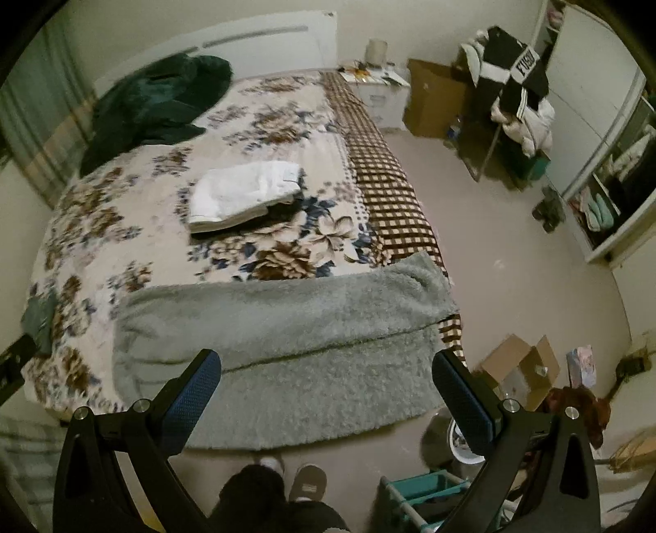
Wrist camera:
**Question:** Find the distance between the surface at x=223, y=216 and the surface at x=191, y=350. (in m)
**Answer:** About 0.251m, straight-line.

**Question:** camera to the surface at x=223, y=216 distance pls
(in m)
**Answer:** 0.437m from the camera.

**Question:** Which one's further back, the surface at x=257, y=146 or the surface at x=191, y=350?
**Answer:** the surface at x=257, y=146

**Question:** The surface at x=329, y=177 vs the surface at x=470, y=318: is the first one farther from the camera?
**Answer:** no

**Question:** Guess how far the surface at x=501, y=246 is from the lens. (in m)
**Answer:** The depth is 0.991m.

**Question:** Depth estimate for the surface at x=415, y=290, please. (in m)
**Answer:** Maybe 0.423m.

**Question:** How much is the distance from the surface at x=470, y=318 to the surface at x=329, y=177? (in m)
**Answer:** roughly 0.725m

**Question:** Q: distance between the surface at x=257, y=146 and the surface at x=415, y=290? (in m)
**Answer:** They're about 0.574m apart.

